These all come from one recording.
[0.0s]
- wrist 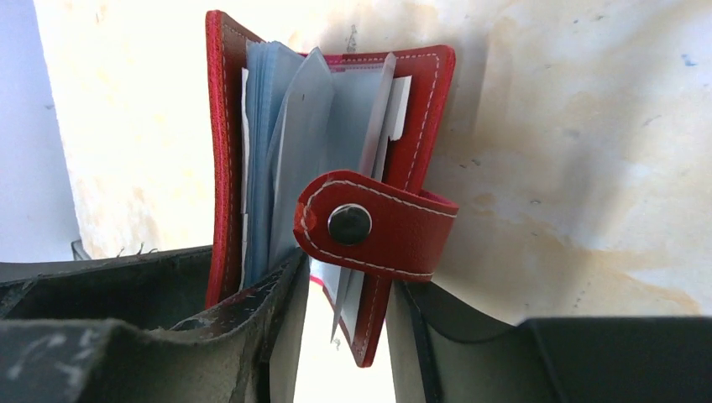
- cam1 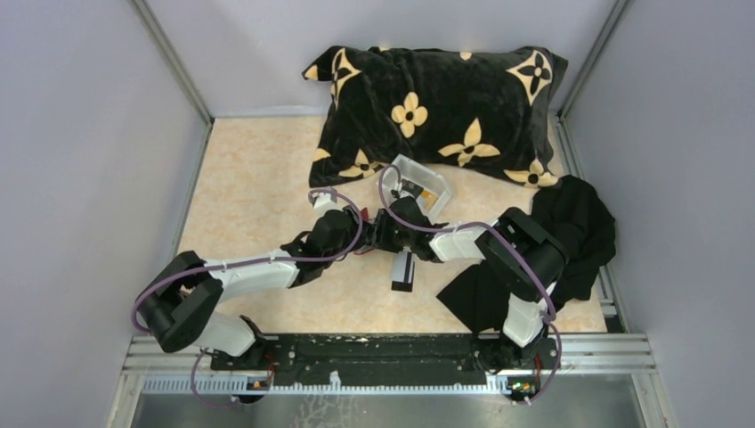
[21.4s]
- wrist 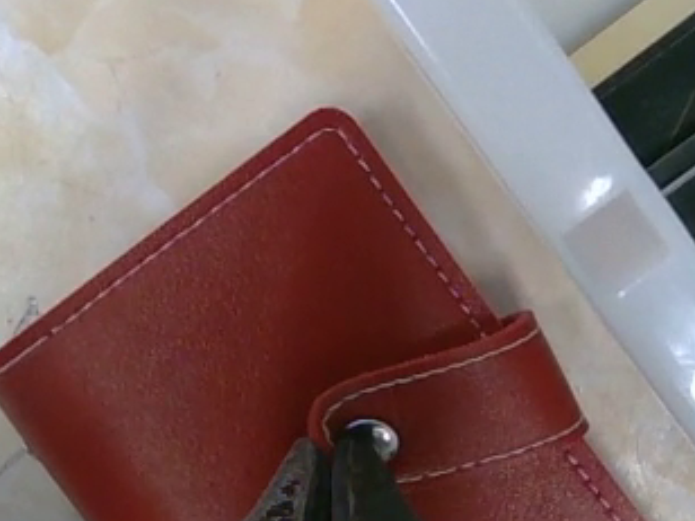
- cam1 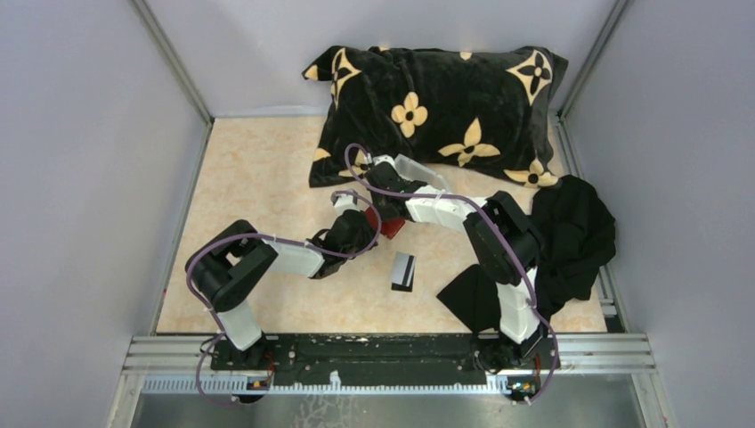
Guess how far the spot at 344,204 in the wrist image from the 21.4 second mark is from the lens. 0.147 metres.
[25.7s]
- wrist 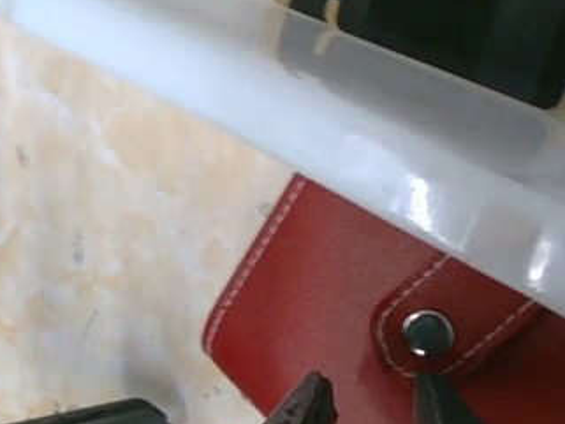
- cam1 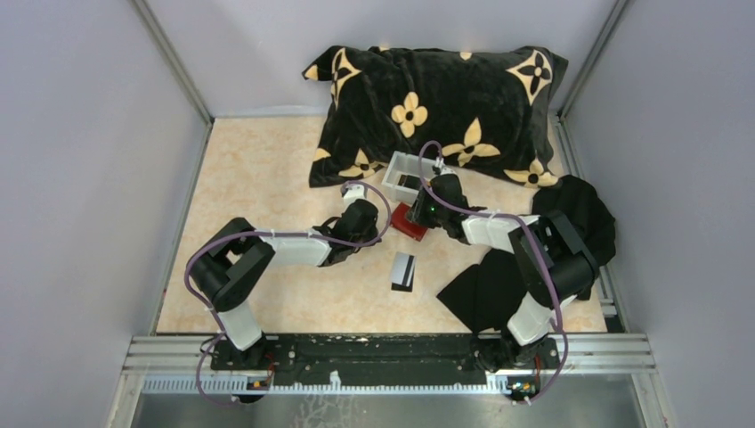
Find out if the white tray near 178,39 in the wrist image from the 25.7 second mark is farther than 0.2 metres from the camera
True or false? False.
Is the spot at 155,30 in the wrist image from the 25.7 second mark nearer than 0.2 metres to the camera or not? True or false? True.
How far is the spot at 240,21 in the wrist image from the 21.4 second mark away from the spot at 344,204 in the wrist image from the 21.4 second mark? 0.037 metres.
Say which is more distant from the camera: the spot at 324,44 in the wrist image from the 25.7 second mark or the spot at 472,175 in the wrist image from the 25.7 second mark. The spot at 324,44 in the wrist image from the 25.7 second mark.
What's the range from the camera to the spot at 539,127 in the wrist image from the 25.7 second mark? 0.124 metres.
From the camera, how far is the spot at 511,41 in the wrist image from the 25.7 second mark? 0.141 metres.
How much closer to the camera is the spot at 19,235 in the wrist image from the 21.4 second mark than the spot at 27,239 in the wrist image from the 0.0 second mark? 0.357 metres.
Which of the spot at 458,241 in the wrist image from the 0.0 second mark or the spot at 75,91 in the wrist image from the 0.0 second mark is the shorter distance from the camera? The spot at 458,241 in the wrist image from the 0.0 second mark.
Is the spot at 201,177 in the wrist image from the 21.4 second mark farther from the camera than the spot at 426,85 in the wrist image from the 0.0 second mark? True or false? True.
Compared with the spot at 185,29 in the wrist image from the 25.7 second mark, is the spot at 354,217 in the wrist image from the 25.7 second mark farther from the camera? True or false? True.
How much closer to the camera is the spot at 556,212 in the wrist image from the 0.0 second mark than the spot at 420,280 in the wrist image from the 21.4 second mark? 0.040 metres.
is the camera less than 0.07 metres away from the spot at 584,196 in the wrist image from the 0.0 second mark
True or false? False.
